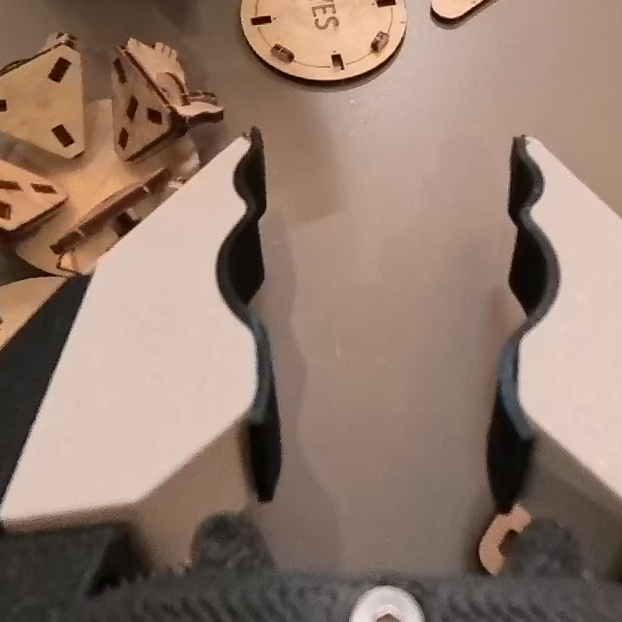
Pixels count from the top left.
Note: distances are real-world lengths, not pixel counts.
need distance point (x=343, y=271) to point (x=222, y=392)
9.6 cm
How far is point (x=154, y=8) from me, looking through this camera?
19.5 cm
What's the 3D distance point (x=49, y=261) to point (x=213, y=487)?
11.4 cm
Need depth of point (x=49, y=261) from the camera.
16.9 cm
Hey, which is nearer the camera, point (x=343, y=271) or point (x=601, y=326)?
point (x=601, y=326)
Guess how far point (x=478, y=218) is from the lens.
17.2 cm
